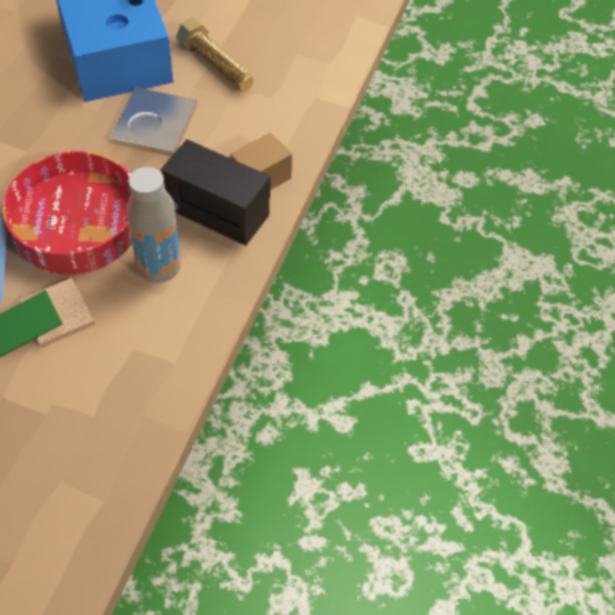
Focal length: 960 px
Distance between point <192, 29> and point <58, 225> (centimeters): 30
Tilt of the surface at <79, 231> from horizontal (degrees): 0
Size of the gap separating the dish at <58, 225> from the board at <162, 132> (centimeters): 5
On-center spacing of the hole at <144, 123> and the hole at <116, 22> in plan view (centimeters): 10
